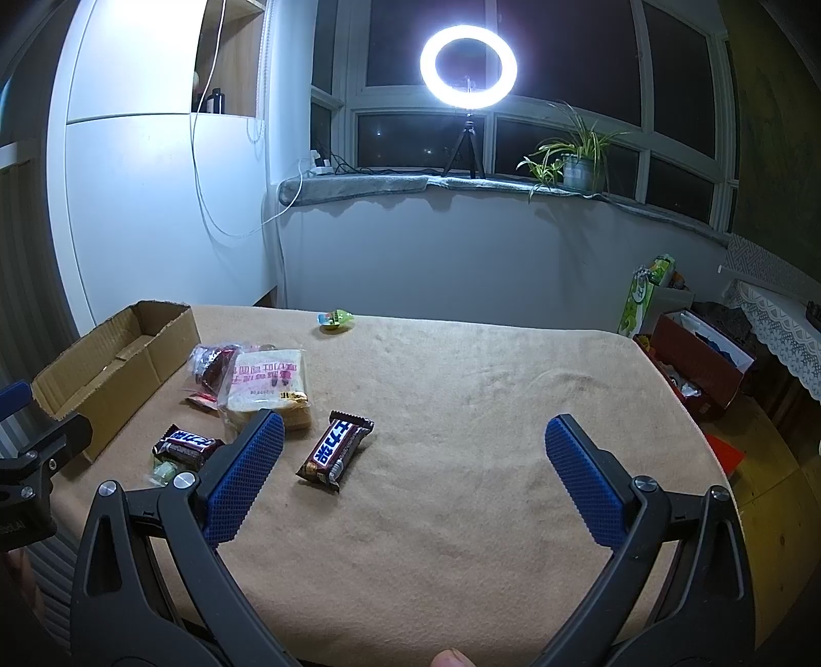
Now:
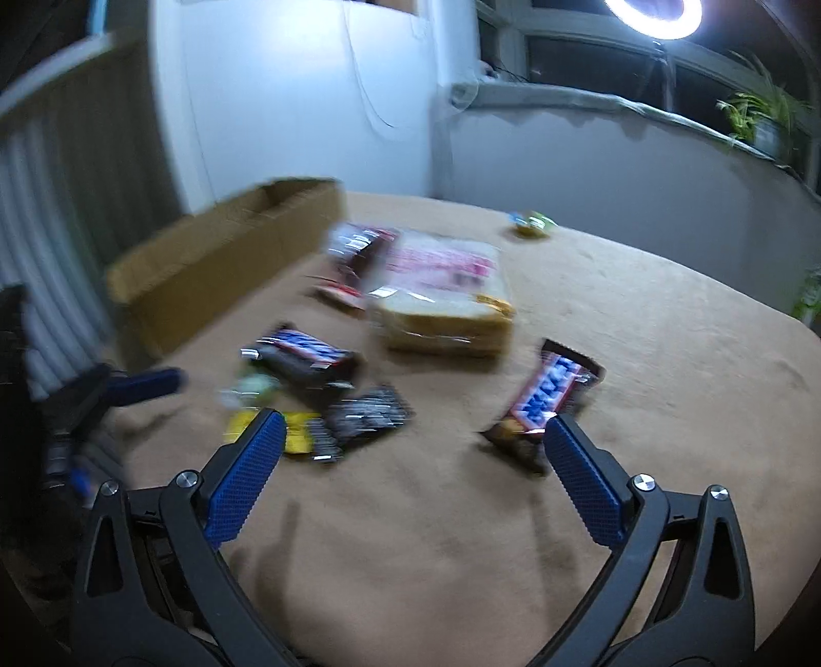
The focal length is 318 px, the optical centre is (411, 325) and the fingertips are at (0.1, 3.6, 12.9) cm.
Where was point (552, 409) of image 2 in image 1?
[331, 453]
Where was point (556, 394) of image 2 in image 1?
[335, 444]
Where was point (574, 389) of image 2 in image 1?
[351, 439]
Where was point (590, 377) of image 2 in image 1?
[363, 430]
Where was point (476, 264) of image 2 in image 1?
[283, 370]
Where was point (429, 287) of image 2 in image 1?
[254, 392]
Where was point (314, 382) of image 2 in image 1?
[198, 461]
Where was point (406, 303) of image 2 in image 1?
[241, 405]
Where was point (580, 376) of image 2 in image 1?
[354, 431]
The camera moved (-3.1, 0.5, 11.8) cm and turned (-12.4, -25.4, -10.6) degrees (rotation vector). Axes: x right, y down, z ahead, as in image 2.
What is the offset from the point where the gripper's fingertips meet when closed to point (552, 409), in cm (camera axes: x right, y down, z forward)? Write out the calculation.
Same point in image 1: (331, 453)
Lens distortion: too large to triangulate
Depth by eye ≈ 13.3 cm
Right of the camera ≈ 6.5 cm
Down from the camera ≈ 3.9 cm
From the fingertips = (right, down, depth) - fingertips = (6.5, 3.9, 13.3) - (0.1, 3.6, 12.9) = (6.4, 0.3, 0.4) cm
Would the fingertips close on that exact spot? no
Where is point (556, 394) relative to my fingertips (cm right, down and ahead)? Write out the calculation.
Same point in image 1: (335, 444)
Lens distortion: too large to triangulate
Depth by eye ≈ 13.9 cm
Right of the camera ≈ 7.0 cm
Down from the camera ≈ 3.3 cm
From the fingertips = (right, down, depth) - fingertips = (7.0, 3.3, 13.9) - (0.1, 3.6, 12.9) = (6.9, -0.3, 1.0) cm
Would the fingertips close on that exact spot? no
